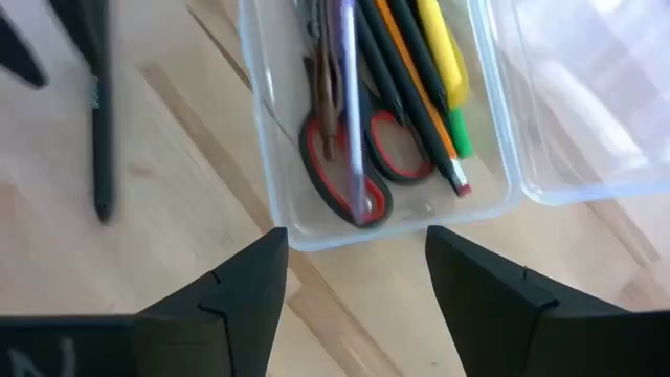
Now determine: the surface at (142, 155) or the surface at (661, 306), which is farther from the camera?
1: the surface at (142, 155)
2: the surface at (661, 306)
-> 2: the surface at (661, 306)
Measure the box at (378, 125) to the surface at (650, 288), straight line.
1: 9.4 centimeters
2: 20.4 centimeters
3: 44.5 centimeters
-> 2: 20.4 centimeters
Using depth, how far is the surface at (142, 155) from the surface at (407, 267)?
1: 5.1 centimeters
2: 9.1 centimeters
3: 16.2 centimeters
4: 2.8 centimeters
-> 3: 16.2 centimeters
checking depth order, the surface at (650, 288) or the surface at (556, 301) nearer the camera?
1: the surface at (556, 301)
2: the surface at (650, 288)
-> 1: the surface at (556, 301)
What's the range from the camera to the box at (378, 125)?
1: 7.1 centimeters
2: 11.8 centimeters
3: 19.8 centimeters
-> 3: 19.8 centimeters
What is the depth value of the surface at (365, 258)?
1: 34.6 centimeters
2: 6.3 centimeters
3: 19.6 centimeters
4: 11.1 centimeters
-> 3: 19.6 centimeters
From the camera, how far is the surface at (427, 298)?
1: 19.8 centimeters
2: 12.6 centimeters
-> 1: 19.8 centimeters
